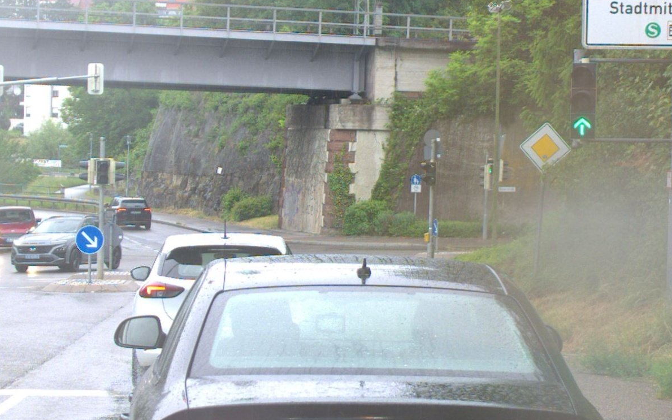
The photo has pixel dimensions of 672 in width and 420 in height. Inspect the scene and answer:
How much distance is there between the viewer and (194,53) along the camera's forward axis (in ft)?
261

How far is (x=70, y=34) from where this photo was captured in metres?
78.0

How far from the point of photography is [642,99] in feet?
91.5

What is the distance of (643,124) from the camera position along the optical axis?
27.0 metres

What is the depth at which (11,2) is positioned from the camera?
76.3 metres

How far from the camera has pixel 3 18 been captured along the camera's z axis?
76.2 metres

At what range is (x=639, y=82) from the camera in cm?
3153

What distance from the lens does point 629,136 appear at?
88.4 feet
